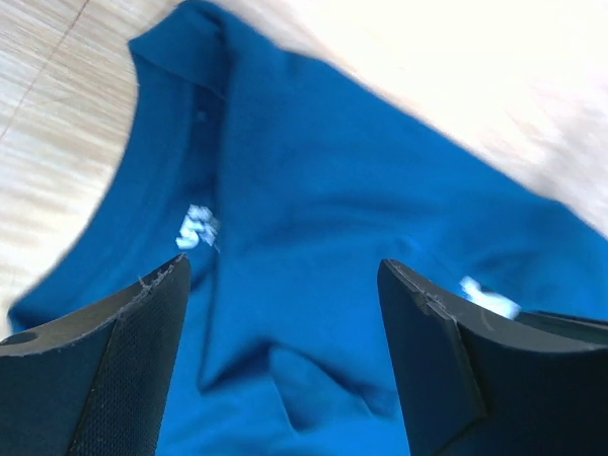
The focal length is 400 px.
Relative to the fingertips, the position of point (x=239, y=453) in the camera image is lower.
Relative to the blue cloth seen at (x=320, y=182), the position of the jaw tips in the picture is lower.
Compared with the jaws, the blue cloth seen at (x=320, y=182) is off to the right.
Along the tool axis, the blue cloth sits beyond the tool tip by 0.08 m.
